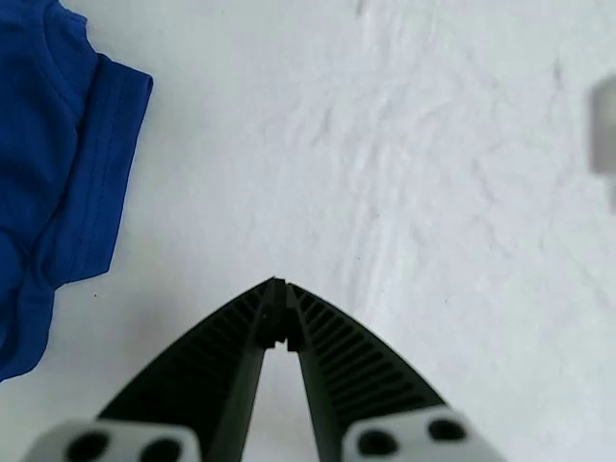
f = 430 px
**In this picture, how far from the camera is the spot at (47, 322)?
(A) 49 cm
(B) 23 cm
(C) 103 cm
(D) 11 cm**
B

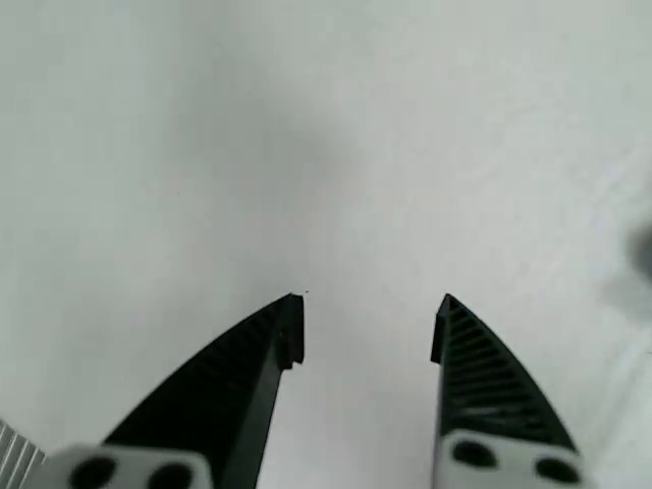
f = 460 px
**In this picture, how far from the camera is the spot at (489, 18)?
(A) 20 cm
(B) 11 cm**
A

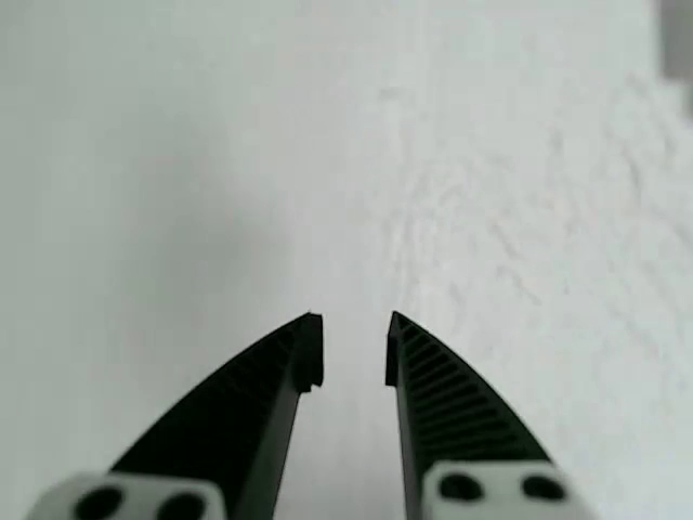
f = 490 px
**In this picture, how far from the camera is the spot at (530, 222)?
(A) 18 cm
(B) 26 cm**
B

